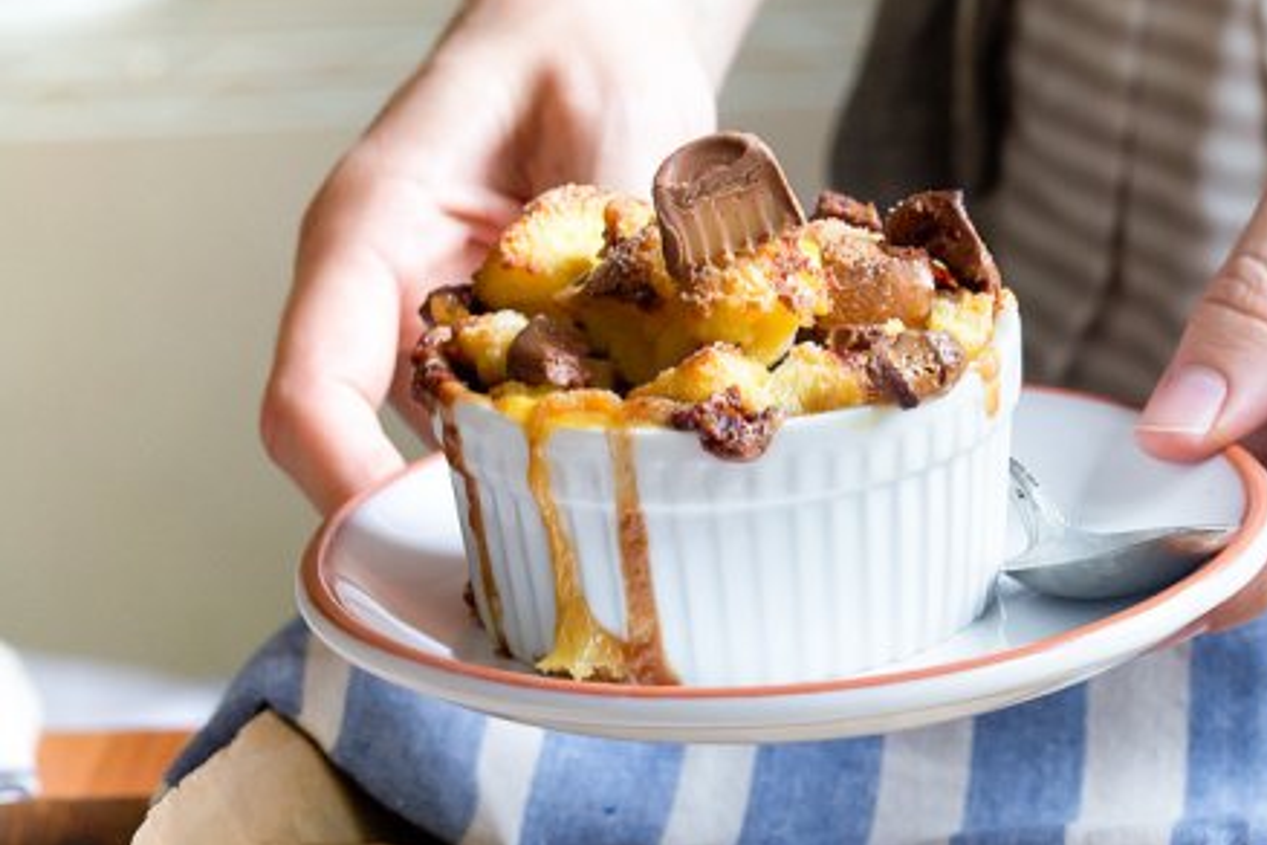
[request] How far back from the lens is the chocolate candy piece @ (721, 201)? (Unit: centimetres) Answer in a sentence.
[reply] The chocolate candy piece @ (721, 201) sits 73.4 centimetres from the camera.
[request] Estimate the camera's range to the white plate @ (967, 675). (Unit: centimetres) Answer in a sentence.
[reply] The distance between the lens and the white plate @ (967, 675) is 68.6 centimetres.
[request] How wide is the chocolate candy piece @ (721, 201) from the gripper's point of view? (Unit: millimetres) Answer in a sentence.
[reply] To fit around the chocolate candy piece @ (721, 201), the fingers should spread 24 millimetres.
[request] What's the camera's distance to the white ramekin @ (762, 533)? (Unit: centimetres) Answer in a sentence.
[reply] From the viewpoint of this photo, the white ramekin @ (762, 533) is 72.7 centimetres away.
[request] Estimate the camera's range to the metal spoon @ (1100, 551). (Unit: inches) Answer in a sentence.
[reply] The metal spoon @ (1100, 551) appears at a camera distance of 29.6 inches.
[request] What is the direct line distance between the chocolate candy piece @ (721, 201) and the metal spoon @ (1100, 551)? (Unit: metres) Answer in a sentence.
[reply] In the real scene, the chocolate candy piece @ (721, 201) and the metal spoon @ (1100, 551) are separated by 0.096 metres, point to point.
